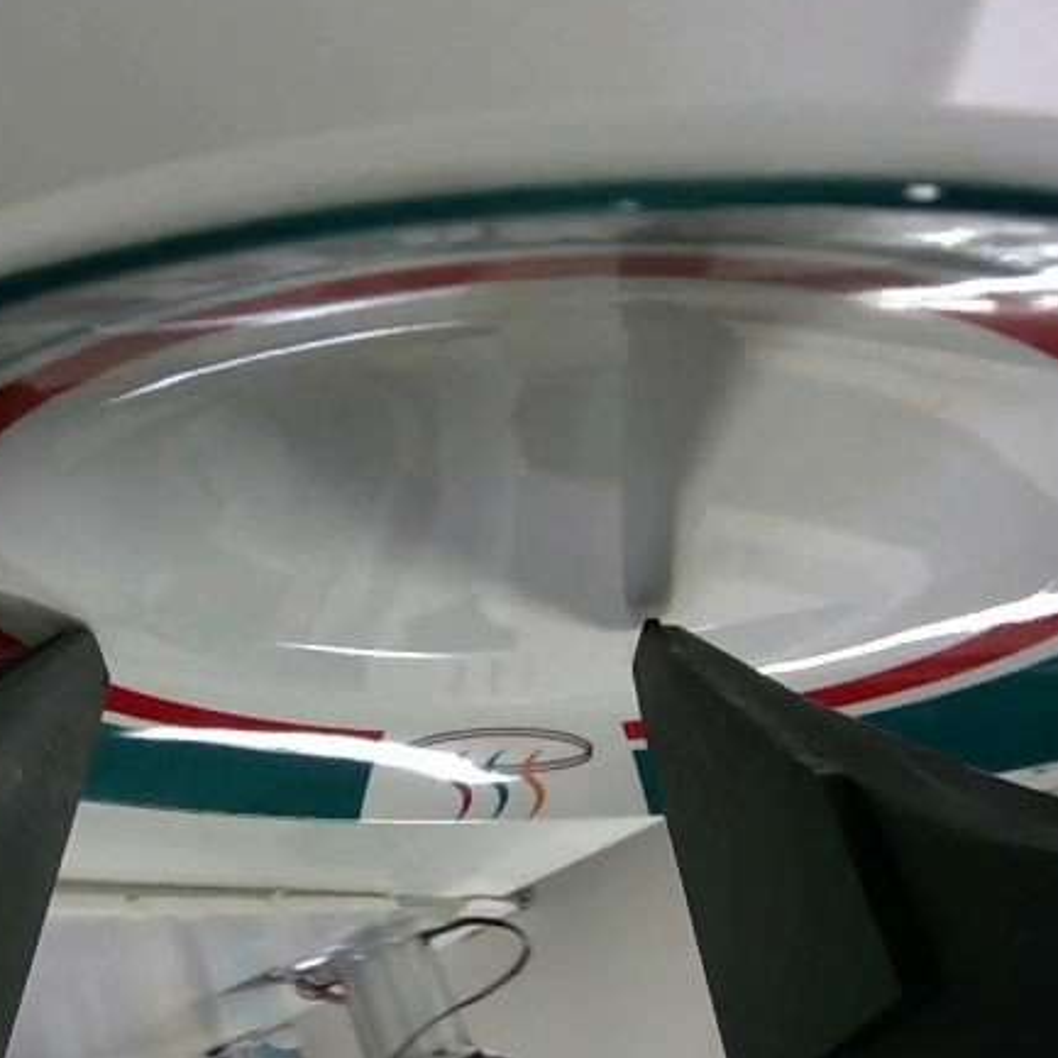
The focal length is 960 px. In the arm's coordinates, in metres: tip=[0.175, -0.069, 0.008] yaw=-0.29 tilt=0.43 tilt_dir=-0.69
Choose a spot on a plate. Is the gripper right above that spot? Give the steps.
Plate: pixel (362, 472)
Where the gripper would land: (355, 626)
Error right in the image ≈ 0.003 m
Error up in the image ≈ 0.042 m
Image right, in the arm's axes = (cos(yaw), sin(yaw)) = (cos(-0.29), sin(-0.29)) = (0.958, -0.286)
Image up, in the arm's axes = (-sin(yaw), cos(yaw)) = (0.286, 0.958)
Move = error right × image right + error up × image up = 0.003 × (0.958, -0.286) + 0.042 × (0.286, 0.958) = (0.015, 0.039) m
New position = tip + move = (0.175, -0.069) + (0.015, 0.039) = (0.190, -0.030) m
Distance to move = √(0.015² + 0.039²) = 0.042 m
Lined up (within 0.02 m)? 0.042 ≥ 0.02, so no
